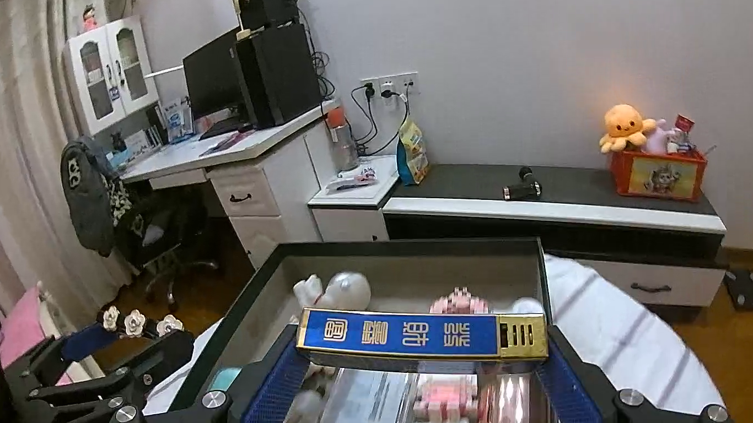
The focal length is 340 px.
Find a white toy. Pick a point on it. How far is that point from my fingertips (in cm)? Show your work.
Where the fingertips would meet: at (422, 335), depth ≈ 12.9 cm
White toy: at (348, 292), depth ≈ 30.1 cm
Ahead = object depth − fingertip depth = 30.1 − 12.9 = 17.2 cm
Right of the fingertips ≈ -6.6 cm
Down from the fingertips ≈ 0.9 cm
Total distance = √(ahead² + right² + down²) = √(17.2² + (-6.6)² + 0.9²) = 18.4 cm
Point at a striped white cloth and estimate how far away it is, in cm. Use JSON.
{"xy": [647, 350], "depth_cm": 23.3}
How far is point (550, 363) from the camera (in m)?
0.092
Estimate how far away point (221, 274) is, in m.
1.683
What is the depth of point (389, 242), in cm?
33.2
